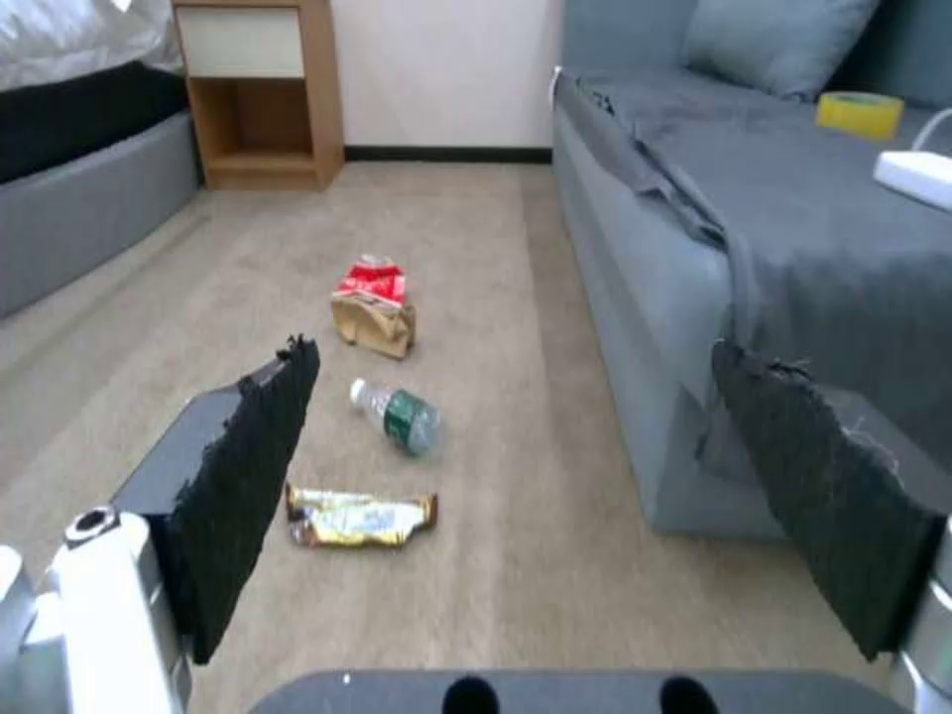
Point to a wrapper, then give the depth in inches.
(363, 517), 25.1 inches
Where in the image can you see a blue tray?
No blue tray in view, so I can't say.
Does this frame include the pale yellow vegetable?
no
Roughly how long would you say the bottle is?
6.4 inches, roughly.
